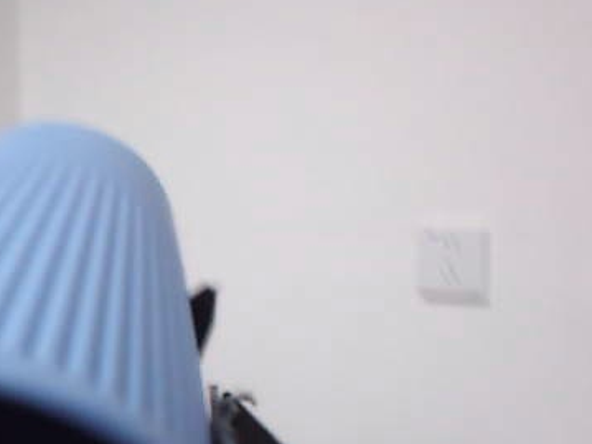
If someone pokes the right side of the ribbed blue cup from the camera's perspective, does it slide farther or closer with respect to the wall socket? farther
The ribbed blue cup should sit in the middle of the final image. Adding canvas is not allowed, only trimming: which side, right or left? right
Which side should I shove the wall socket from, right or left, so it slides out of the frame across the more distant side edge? right
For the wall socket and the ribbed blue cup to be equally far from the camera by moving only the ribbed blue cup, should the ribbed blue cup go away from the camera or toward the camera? away from the camera
